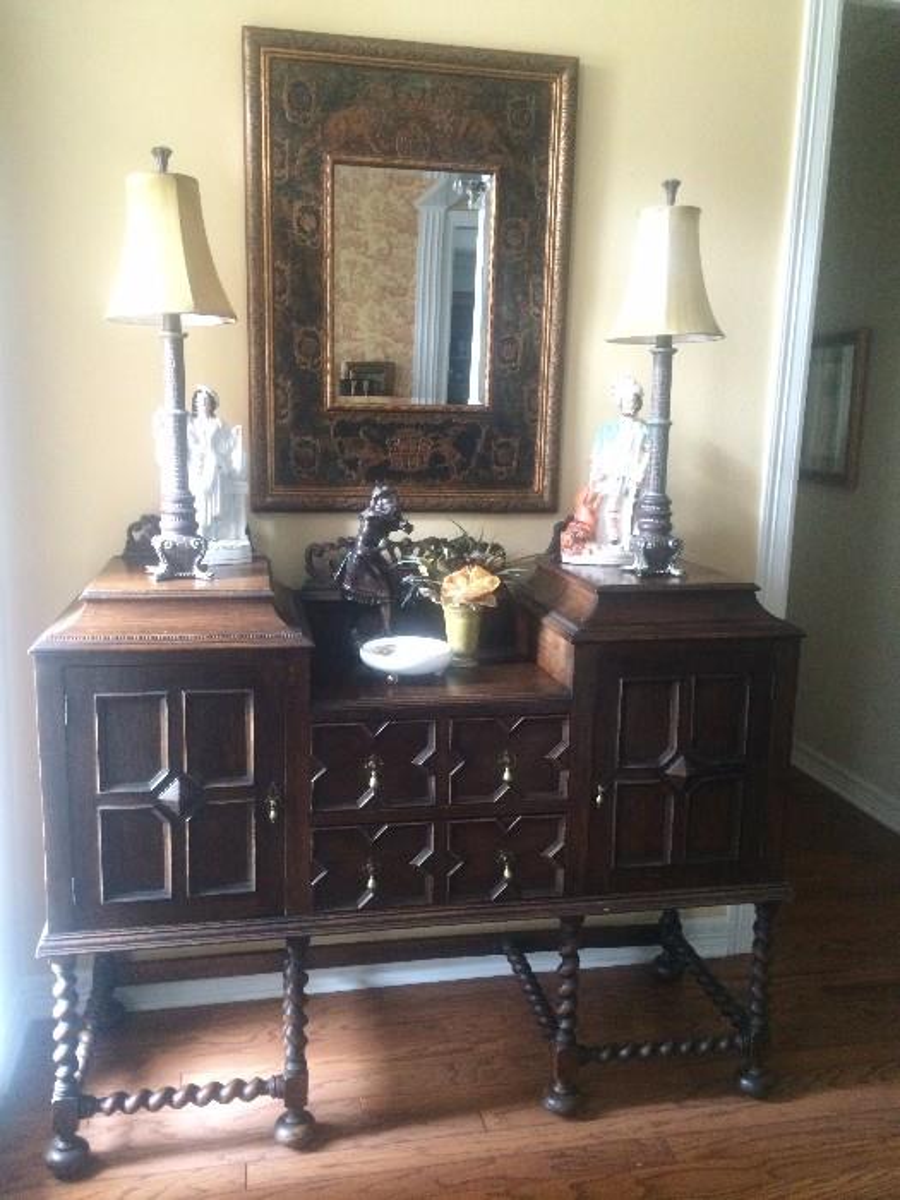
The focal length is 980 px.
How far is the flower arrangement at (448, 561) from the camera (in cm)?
211.1
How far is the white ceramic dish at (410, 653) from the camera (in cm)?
189.6
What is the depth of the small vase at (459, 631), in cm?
203.1
